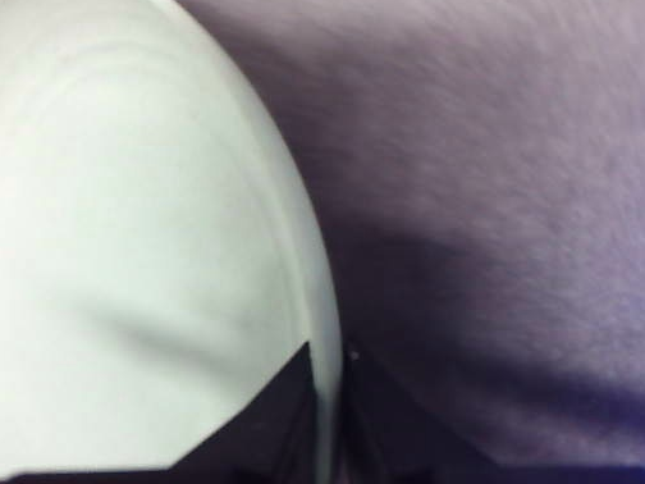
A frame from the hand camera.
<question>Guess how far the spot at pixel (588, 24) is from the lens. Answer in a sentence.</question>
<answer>The z-distance from the camera to the spot at pixel (588, 24) is 5.2 inches.</answer>
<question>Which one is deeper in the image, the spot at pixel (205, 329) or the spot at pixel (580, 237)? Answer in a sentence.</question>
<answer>When the spot at pixel (580, 237) and the spot at pixel (205, 329) are compared by camera distance, the farther is the spot at pixel (205, 329).</answer>
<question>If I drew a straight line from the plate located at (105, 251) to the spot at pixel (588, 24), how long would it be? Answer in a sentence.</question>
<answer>The real-world distance between the plate located at (105, 251) and the spot at pixel (588, 24) is approximately 6.1 inches.</answer>
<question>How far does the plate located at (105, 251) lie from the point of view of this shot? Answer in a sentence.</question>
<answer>Measured from the camera, the plate located at (105, 251) is 7.7 inches away.</answer>
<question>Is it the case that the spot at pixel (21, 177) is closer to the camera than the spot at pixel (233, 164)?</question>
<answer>no</answer>
